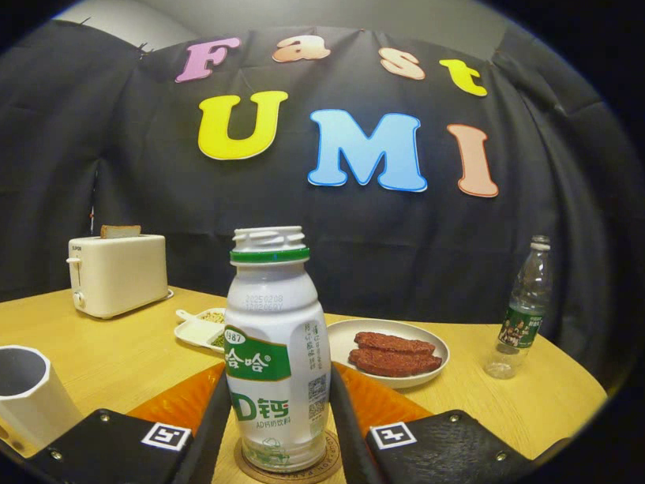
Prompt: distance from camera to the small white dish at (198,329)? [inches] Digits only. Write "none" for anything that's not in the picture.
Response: 13.2

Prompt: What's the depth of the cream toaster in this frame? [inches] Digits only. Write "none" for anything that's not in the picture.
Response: 14.3

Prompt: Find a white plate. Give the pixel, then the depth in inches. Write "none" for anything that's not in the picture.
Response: (340,337), 13.3 inches

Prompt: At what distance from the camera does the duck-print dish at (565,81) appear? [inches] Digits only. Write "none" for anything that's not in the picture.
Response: none

